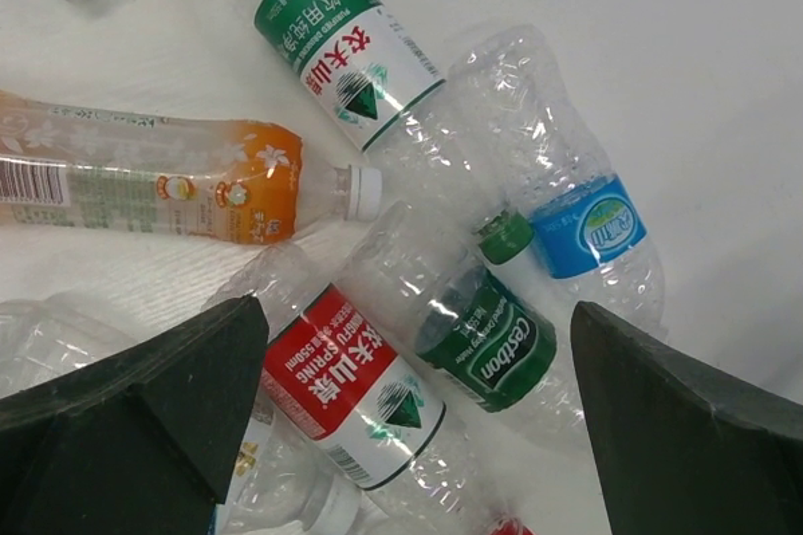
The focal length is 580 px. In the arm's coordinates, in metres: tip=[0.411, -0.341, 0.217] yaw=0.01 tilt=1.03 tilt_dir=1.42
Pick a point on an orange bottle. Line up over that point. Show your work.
Orange bottle: pixel (99, 165)
Going straight down, the gripper lands at: (350, 311)
Gap right in the picture ≈ -0.116 m
Gap up in the picture ≈ 0.065 m
Picture right, in the arm's axes = (cos(yaw), sin(yaw)) = (cos(0.01), sin(0.01)) = (1.000, 0.010)
Picture up, in the arm's axes = (-sin(yaw), cos(yaw)) = (-0.010, 1.000)
Move = gap right × picture right + gap up × picture up = -0.116 × (1.000, 0.010) + 0.065 × (-0.010, 1.000) = (-0.117, 0.064) m
Target = tip + move = (0.411, -0.341) + (-0.117, 0.064) = (0.294, -0.277) m
Length of the move = √((-0.117)² + 0.064²) = 0.133 m
Lined up to begin with (within 0.02 m)? 0.133 ≥ 0.02, so no
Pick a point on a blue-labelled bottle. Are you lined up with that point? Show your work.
Blue-labelled bottle: pixel (582, 223)
Going straight down, the gripper lands at: (350, 311)
Gap right in the picture ≈ 0.128 m
Gap up in the picture ≈ 0.050 m
Picture right, in the arm's axes = (cos(yaw), sin(yaw)) = (cos(0.01), sin(0.01)) = (1.000, 0.010)
Picture up, in the arm's axes = (-sin(yaw), cos(yaw)) = (-0.010, 1.000)
Move = gap right × picture right + gap up × picture up = 0.128 × (1.000, 0.010) + 0.050 × (-0.010, 1.000) = (0.128, 0.051) m
Target = tip + move = (0.411, -0.341) + (0.128, 0.051) = (0.539, -0.290) m
Length of the move = √(0.128² + 0.051²) = 0.138 m
Lined up (within 0.02 m)? 0.138 ≥ 0.02, so no
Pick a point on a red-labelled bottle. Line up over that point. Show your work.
Red-labelled bottle: pixel (347, 386)
Going straight down, the gripper lands at: (350, 311)
Gap right in the picture ≈ -0.001 m
Gap up in the picture ≈ -0.036 m
Picture right, in the arm's axes = (cos(yaw), sin(yaw)) = (cos(0.01), sin(0.01)) = (1.000, 0.010)
Picture up, in the arm's axes = (-sin(yaw), cos(yaw)) = (-0.010, 1.000)
Move = gap right × picture right + gap up × picture up = -0.001 × (1.000, 0.010) + (-0.036) × (-0.010, 1.000) = (-0.001, -0.036) m
Target = tip + move = (0.411, -0.341) + (-0.001, -0.036) = (0.410, -0.377) m
Length of the move = √((-0.001)² + (-0.036)²) = 0.036 m
Lined up to begin with (within 0.02 m)? 0.036 ≥ 0.02, so no
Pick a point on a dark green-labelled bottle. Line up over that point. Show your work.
Dark green-labelled bottle: pixel (485, 343)
Going straight down, the gripper lands at: (350, 311)
Gap right in the picture ≈ 0.069 m
Gap up in the picture ≈ -0.016 m
Picture right, in the arm's axes = (cos(yaw), sin(yaw)) = (cos(0.01), sin(0.01)) = (1.000, 0.010)
Picture up, in the arm's axes = (-sin(yaw), cos(yaw)) = (-0.010, 1.000)
Move = gap right × picture right + gap up × picture up = 0.069 × (1.000, 0.010) + (-0.016) × (-0.010, 1.000) = (0.069, -0.015) m
Target = tip + move = (0.411, -0.341) + (0.069, -0.015) = (0.480, -0.356) m
Length of the move = √(0.069² + (-0.015)²) = 0.071 m
Lined up to begin with (within 0.02 m)? 0.071 ≥ 0.02, so no
